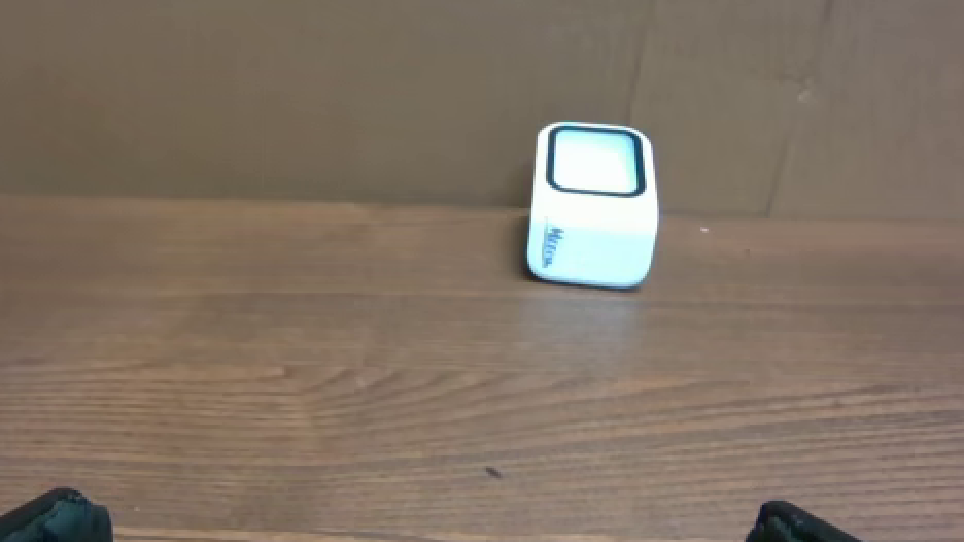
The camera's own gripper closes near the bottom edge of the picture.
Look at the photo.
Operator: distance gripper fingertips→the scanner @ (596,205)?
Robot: 16.4 in
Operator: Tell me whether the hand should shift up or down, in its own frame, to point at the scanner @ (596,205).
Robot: down
